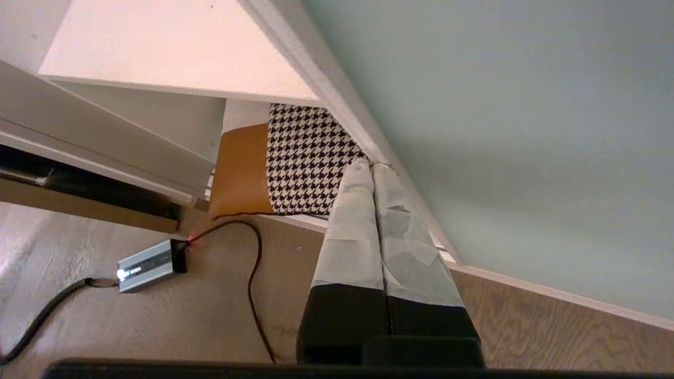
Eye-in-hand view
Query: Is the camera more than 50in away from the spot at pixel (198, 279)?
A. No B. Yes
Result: A
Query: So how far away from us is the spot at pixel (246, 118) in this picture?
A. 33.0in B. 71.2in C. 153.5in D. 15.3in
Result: A
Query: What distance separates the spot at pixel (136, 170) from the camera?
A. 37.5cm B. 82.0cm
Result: B
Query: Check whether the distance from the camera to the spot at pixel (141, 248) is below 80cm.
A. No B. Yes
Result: A
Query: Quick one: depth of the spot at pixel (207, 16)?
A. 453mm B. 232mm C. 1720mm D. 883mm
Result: A
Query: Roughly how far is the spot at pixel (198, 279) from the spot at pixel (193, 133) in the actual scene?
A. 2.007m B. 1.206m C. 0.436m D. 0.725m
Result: C
